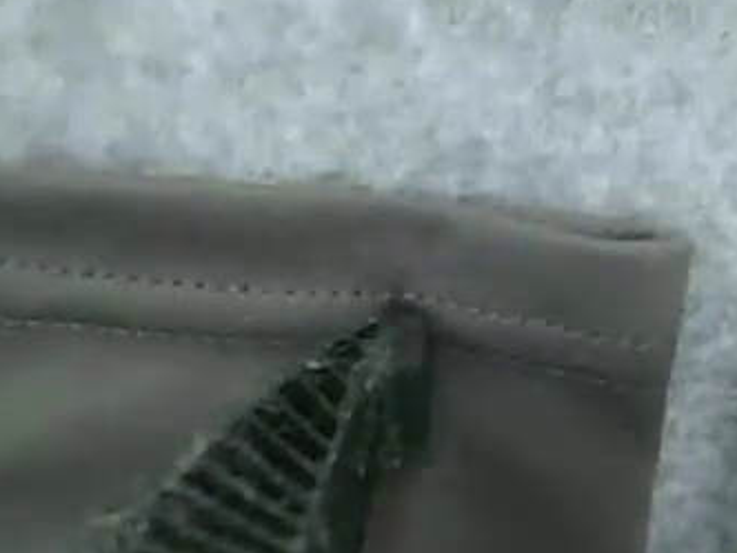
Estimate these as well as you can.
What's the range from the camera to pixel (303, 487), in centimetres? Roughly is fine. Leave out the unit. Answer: 10
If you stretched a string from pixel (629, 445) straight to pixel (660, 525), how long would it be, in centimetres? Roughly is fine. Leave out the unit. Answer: 1
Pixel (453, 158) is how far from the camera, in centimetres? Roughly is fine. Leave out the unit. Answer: 11
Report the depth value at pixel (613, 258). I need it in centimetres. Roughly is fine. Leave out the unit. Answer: 11
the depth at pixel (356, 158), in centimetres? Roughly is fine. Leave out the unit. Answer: 11
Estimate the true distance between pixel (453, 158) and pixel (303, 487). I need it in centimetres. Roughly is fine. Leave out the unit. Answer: 4
